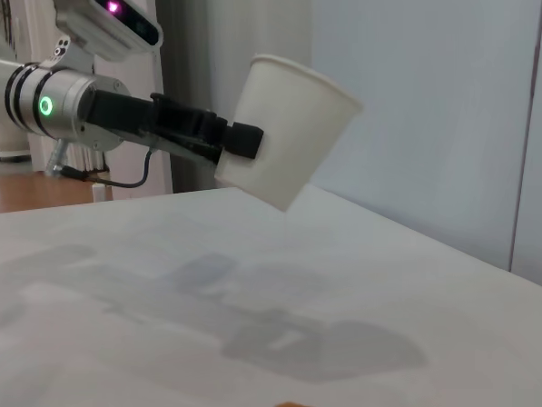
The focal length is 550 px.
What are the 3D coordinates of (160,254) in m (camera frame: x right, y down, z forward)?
(-0.126, 0.058, 0.627)

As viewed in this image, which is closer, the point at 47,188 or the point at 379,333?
the point at 379,333

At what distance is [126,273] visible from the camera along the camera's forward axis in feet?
1.885

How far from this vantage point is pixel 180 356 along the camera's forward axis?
16.64 inches

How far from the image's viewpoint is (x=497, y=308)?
0.503m

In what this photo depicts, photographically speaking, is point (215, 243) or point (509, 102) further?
point (215, 243)

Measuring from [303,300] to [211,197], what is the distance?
380 mm

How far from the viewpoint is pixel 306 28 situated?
3.937 ft

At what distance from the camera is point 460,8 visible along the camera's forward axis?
599 mm

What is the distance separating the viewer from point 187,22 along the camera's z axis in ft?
6.043

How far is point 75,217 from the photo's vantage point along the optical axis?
2.479 feet

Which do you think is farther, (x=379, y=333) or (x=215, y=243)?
(x=215, y=243)

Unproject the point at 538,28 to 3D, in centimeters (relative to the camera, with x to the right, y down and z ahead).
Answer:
(25.3, -16.5, 52.0)

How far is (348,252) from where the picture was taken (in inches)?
25.10

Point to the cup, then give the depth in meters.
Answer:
(287, 132), 0.374 meters

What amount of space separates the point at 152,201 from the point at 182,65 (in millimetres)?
1231

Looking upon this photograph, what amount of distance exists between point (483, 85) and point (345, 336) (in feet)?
1.039

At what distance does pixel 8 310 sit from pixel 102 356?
0.421ft
